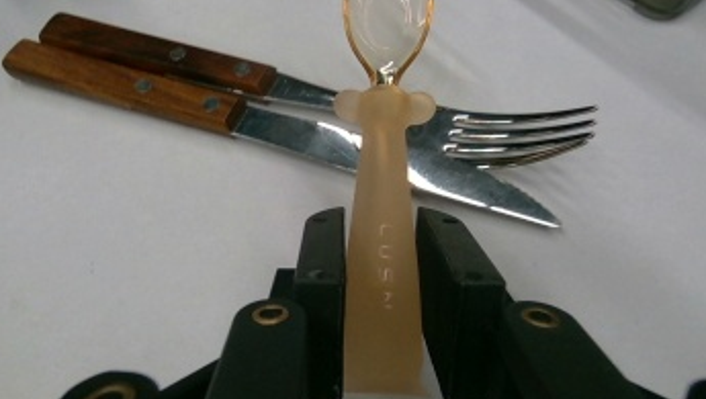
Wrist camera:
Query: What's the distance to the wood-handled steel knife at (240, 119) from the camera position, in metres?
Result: 0.150
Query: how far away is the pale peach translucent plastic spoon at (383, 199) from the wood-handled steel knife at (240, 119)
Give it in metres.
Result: 0.082
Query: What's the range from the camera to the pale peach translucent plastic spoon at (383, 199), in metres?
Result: 0.086
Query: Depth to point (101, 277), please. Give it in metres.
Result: 0.130
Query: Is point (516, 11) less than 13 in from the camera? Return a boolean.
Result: true
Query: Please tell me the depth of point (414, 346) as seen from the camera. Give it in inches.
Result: 3.0
